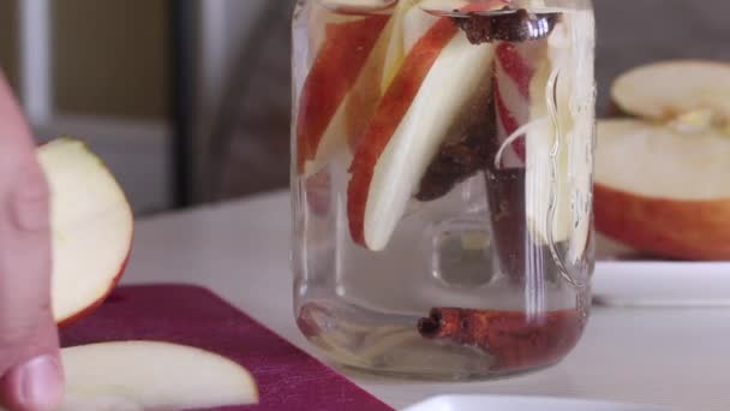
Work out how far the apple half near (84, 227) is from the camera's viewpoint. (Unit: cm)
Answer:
I'd estimate 53.4cm.
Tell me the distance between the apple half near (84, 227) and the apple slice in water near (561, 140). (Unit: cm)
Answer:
About 15.1cm.
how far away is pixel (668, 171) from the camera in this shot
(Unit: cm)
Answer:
Somewhere near 64.2cm.
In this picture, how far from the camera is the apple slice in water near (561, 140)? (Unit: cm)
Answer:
That's 52.1cm.
